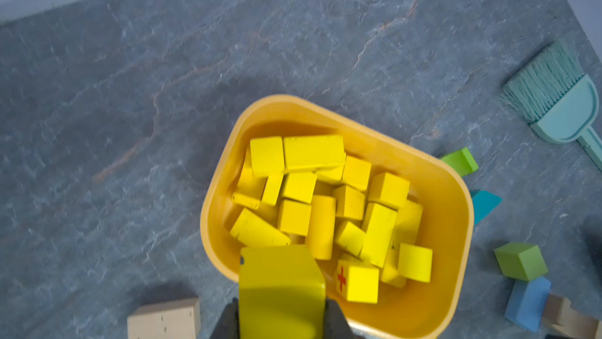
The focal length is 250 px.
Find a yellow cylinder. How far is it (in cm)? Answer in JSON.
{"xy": [320, 234], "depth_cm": 25.4}
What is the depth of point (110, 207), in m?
0.263
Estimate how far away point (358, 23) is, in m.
0.329
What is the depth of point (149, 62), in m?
0.288
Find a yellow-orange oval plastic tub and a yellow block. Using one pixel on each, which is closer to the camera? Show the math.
Yellow-orange oval plastic tub: at (410, 315), depth ≈ 24.0 cm
Yellow block: at (281, 278), depth ≈ 8.3 cm
Depths: 8.3 < 24.0
Answer: yellow block
